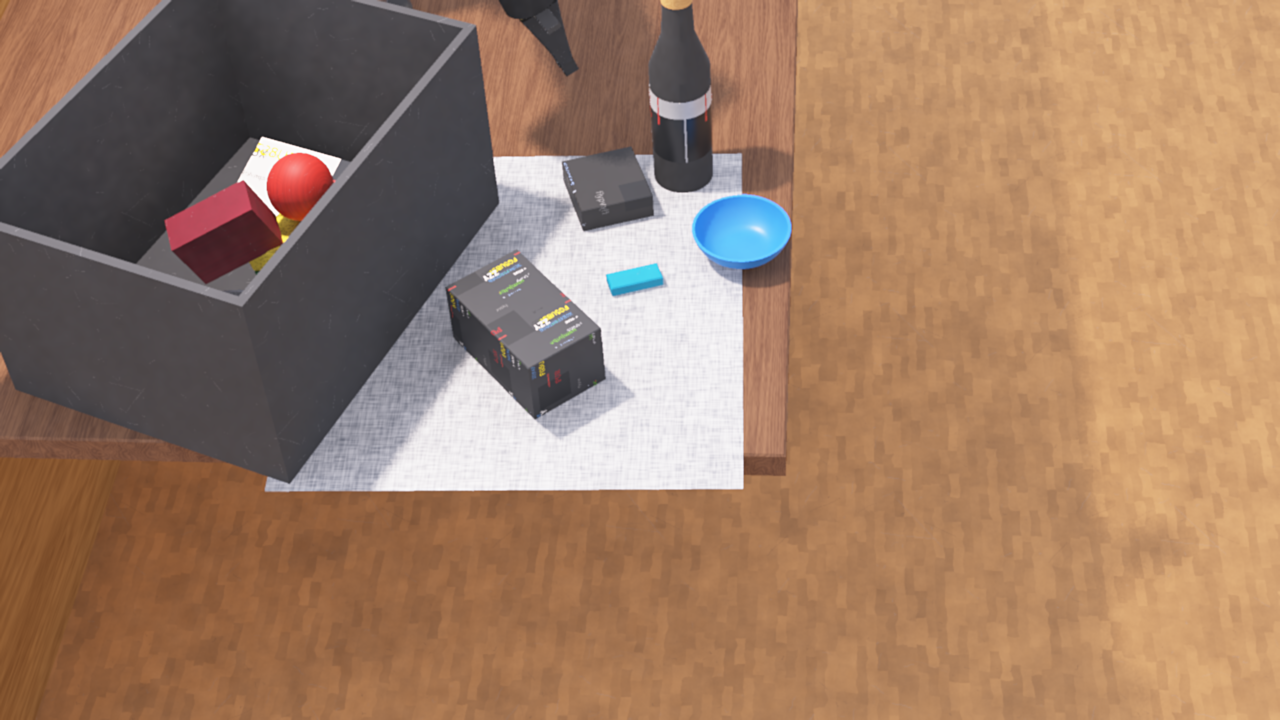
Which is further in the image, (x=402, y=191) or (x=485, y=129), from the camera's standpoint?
(x=485, y=129)

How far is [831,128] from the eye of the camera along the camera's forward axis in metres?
3.082

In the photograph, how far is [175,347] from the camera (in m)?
1.665

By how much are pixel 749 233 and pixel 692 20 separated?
8.52 inches

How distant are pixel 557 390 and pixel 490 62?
52.0cm

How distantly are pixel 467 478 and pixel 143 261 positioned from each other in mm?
446

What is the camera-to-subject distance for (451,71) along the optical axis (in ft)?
5.925

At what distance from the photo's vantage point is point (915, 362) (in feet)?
8.945

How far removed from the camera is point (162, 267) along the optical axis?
6.357 feet

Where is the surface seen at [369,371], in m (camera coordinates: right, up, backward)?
(-0.250, -0.011, -1.821)

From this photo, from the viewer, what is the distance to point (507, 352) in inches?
69.00

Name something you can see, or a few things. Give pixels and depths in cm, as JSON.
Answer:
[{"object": "block", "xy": [634, 279], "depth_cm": 188.2}, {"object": "bowl", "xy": [741, 231], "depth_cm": 193.3}]

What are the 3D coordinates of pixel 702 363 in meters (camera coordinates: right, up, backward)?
(0.058, -0.003, -1.818)

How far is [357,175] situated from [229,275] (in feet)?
0.944

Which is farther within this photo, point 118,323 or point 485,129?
point 485,129

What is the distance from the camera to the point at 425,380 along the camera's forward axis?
181.9cm

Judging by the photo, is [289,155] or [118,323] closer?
[118,323]

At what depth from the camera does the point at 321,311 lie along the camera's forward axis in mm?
1705
